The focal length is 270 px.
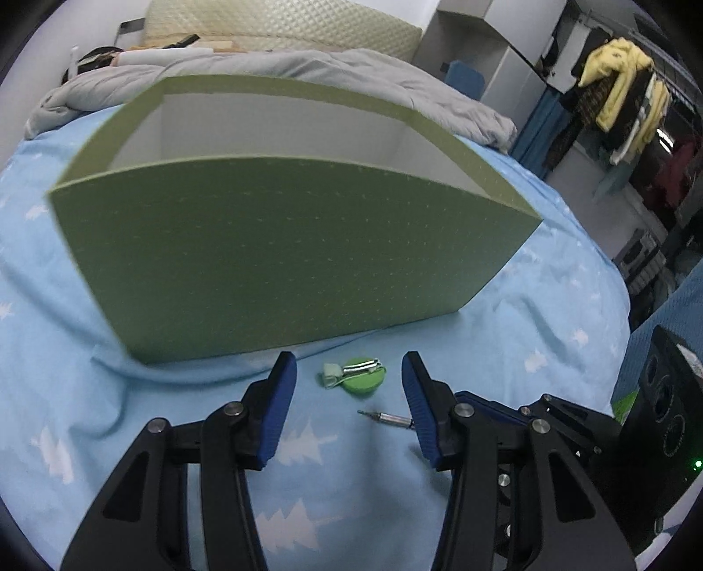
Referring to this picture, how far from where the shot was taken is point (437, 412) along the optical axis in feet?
0.247

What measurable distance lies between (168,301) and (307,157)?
72mm

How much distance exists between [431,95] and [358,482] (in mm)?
1101

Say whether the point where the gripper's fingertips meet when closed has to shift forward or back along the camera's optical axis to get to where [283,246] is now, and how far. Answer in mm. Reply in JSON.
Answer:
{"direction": "back", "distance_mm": 40}

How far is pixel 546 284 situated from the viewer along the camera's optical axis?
0.302m

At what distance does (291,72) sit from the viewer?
0.475 m

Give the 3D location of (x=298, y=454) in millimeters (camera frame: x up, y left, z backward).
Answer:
(-82, 25, -115)

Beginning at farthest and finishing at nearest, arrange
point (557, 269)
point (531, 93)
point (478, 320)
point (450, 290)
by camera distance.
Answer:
point (531, 93), point (557, 269), point (478, 320), point (450, 290)

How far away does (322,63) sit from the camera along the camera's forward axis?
478mm

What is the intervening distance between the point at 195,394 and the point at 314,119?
0.760ft

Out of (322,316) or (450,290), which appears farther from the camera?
(450,290)

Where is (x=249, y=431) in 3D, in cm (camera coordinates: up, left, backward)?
(-4.1, 2.9, -6.7)

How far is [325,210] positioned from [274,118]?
0.563 feet

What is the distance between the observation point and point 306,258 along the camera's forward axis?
0.100 meters

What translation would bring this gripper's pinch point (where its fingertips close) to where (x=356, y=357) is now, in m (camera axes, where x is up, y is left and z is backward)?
(-0.006, -0.005, -0.029)

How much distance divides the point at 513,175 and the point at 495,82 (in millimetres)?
1359

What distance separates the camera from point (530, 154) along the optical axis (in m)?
1.767

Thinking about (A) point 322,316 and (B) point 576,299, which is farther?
(B) point 576,299

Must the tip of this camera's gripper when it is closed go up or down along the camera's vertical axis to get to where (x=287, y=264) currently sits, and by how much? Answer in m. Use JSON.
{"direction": "up", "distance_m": 0.044}

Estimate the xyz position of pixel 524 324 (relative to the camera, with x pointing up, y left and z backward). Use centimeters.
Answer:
(-3.6, -17.9, -23.2)

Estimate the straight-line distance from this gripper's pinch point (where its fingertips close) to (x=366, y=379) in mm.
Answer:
21

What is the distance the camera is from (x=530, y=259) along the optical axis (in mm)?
328

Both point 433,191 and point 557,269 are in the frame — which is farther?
point 557,269

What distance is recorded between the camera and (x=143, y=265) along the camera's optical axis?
69 millimetres

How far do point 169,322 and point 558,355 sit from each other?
0.325 metres

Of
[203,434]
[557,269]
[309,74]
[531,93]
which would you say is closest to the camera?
[203,434]

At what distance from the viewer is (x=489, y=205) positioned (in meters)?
0.115
